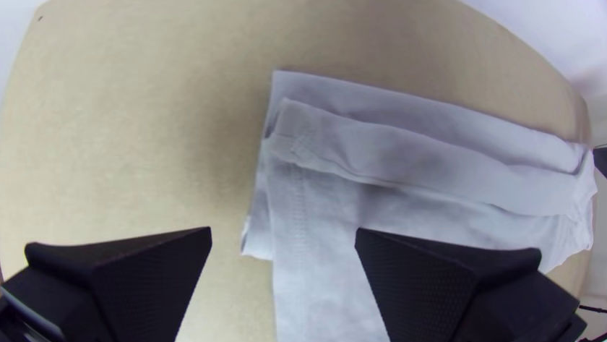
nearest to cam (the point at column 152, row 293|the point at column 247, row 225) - the point at column 152, row 293
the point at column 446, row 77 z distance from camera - 7.0 in
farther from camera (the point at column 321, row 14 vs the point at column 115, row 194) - the point at column 321, row 14
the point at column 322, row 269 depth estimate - 5.4 in
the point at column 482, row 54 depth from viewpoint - 7.7 in
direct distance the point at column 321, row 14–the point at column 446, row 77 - 4.6 in
